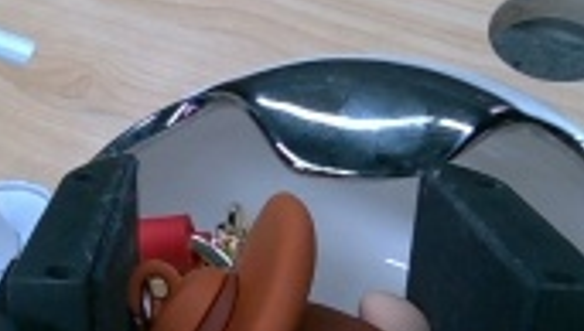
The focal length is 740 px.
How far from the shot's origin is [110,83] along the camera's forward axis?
30.8 cm

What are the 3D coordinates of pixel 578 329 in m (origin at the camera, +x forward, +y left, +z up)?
(0.077, -0.029, -0.017)

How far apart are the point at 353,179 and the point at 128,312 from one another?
2.11 inches

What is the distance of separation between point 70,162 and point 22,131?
30mm

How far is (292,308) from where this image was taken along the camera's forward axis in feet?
0.295

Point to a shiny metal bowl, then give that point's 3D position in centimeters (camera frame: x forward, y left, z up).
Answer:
(380, 121), at (13.5, -1.5, 0.8)

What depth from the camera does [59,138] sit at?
11.60 inches

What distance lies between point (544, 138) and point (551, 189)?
0.049ft

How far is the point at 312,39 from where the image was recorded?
309mm

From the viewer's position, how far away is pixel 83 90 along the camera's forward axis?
0.308m

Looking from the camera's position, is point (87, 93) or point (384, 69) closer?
point (384, 69)

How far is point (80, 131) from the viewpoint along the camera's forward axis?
0.296 meters

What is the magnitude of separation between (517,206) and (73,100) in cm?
24.4

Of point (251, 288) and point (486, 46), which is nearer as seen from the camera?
point (251, 288)

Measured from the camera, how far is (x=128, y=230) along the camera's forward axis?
0.096 meters

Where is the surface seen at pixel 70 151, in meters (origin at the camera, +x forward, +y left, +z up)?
(0.290, 0.089, 0.005)

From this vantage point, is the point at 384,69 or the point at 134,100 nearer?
the point at 384,69

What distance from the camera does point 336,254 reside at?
202mm
